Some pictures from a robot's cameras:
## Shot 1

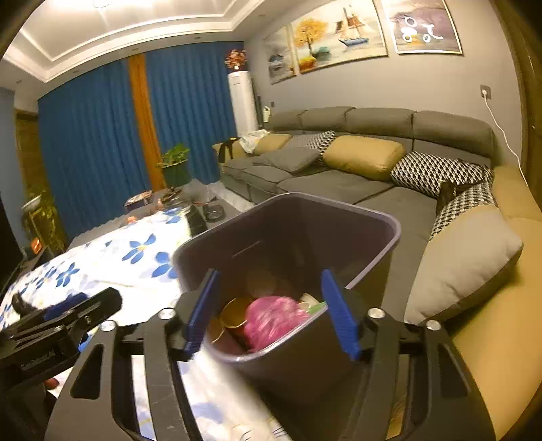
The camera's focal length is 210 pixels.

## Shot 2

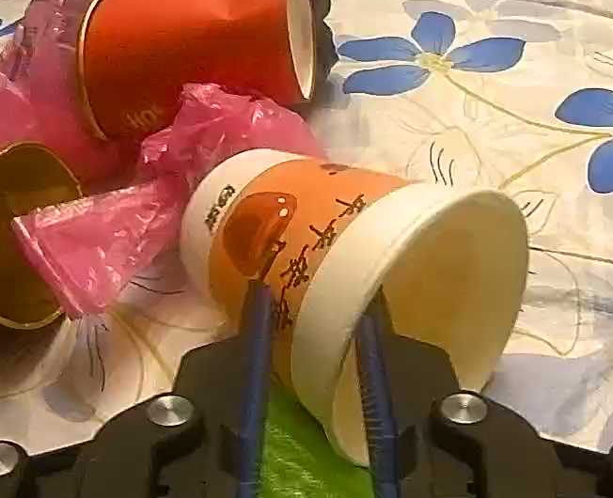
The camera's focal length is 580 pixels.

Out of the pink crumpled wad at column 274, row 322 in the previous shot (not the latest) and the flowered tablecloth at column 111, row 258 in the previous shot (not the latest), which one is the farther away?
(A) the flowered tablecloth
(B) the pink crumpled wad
(A) the flowered tablecloth

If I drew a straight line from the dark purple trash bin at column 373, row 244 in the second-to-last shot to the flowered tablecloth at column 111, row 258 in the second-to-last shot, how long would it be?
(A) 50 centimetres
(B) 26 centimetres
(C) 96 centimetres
(A) 50 centimetres

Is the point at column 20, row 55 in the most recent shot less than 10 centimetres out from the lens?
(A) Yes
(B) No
(B) No

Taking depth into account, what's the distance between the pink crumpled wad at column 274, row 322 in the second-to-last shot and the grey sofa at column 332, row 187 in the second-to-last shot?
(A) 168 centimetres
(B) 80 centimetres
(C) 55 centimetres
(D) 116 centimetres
(D) 116 centimetres

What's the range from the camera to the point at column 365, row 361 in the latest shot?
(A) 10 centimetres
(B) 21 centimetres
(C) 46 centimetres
(A) 10 centimetres

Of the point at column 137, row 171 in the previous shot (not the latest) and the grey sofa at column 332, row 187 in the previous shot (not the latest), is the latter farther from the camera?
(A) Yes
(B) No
(B) No

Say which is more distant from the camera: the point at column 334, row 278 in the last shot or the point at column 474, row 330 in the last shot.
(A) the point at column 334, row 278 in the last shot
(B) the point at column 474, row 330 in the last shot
(B) the point at column 474, row 330 in the last shot

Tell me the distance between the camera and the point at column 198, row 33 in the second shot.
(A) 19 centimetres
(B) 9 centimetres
(A) 19 centimetres

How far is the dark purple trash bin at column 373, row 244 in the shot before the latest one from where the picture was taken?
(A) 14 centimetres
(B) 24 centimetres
(B) 24 centimetres

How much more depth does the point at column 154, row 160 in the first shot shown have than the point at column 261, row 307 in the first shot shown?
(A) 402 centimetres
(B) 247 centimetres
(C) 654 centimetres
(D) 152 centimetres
(B) 247 centimetres

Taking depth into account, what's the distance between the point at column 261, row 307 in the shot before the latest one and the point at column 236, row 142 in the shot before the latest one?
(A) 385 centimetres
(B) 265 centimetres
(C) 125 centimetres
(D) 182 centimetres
(B) 265 centimetres

